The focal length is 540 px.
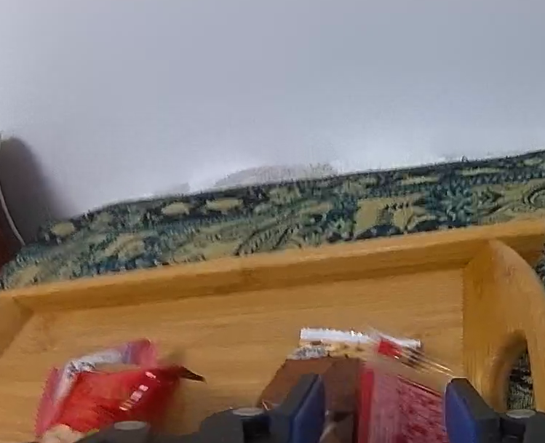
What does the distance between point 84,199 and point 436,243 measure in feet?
1.719

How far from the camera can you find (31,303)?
36.7 cm

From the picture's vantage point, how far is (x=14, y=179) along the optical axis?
0.696m

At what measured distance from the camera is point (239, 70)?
51.3 cm

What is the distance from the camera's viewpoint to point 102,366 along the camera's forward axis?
8.71 inches

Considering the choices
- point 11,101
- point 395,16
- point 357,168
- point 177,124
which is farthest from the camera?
point 11,101

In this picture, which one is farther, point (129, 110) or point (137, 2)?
point (129, 110)

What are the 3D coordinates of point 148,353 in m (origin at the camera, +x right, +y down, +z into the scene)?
(-0.059, 0.060, 0.243)

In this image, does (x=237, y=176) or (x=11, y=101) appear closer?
(x=237, y=176)

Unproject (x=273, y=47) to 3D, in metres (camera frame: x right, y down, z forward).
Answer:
(-0.004, -0.162, 0.491)

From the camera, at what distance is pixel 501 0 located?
0.399 meters

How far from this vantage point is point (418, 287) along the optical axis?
0.829ft

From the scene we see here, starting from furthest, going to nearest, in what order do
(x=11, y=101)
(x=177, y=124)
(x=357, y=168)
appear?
1. (x=11, y=101)
2. (x=177, y=124)
3. (x=357, y=168)

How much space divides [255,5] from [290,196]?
182 millimetres

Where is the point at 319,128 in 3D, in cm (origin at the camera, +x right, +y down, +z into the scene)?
(4.4, -8.9, 51.5)

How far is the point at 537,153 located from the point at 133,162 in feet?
1.406

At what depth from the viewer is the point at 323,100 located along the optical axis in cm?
49.8

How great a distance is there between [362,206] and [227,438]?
0.307 m

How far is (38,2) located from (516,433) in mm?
632

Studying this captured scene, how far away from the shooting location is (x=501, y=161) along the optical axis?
0.402 meters

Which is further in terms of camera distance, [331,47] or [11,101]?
[11,101]

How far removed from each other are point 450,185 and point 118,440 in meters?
0.331

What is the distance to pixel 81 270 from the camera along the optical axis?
1.447ft
